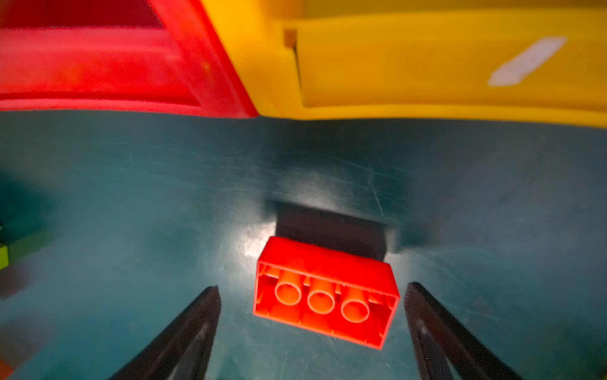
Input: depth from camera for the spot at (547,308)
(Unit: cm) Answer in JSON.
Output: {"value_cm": 11.0}
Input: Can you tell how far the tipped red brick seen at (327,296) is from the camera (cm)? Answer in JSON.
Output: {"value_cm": 10.2}
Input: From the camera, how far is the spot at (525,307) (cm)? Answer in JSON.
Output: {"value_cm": 11.1}
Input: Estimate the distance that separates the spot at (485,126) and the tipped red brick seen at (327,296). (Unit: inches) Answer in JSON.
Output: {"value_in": 3.9}
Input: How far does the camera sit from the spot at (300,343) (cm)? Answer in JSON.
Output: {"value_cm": 14.2}
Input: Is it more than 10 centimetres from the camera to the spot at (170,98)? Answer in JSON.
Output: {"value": false}
